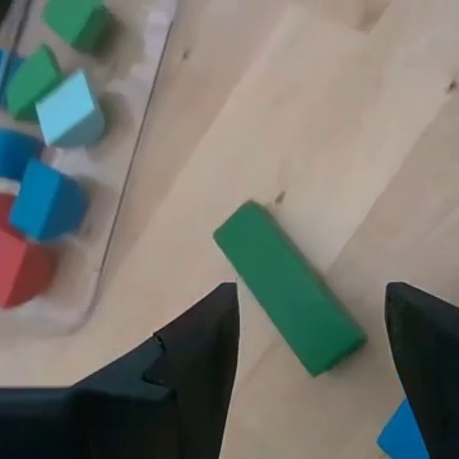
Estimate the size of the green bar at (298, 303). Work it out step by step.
Real size ≈ 7.6 cm
Edges: (231, 217), (342, 359)
Apparent size = sqrt((342 - 231)^2 + (359 - 217)^2) = 180 px
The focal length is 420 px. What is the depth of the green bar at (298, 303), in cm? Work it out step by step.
Distance from the camera = focal length * real size / apparent size = 420 * 7.6 / 180 = 17.7 cm
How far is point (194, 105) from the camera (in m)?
0.220
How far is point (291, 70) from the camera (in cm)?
20.1
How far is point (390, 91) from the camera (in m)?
0.180
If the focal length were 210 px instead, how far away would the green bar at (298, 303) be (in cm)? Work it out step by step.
Distance from the camera = focal length * real size / apparent size = 210 * 7.6 / 180 = 8.9 cm
